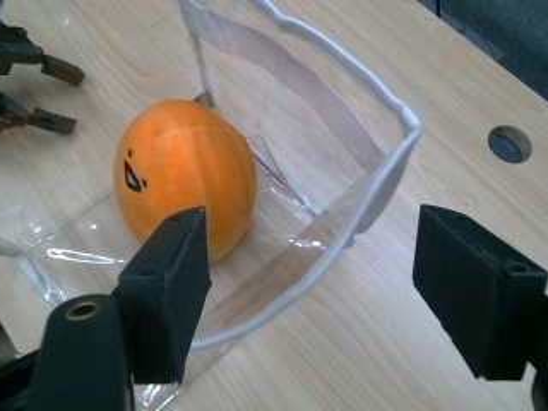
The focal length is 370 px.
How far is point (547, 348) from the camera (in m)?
0.067
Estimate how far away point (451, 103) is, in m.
0.436
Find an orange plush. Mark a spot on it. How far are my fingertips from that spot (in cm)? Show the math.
Where the fingertips would meet: at (309, 227), depth ~ 11.2 cm
Orange plush: at (184, 160), depth ~ 24.9 cm
Forward = object depth - fingertip depth = 24.9 - 11.2 = 13.7 cm
Right of the fingertips ~ -7.3 cm
Down from the fingertips ~ -3.7 cm
Total distance = sqrt(forward**2 + right**2 + down**2) = sqrt(13.7**2 + (-7.3)**2 + (-3.7)**2) = 16.0 cm
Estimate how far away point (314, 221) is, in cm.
37.5
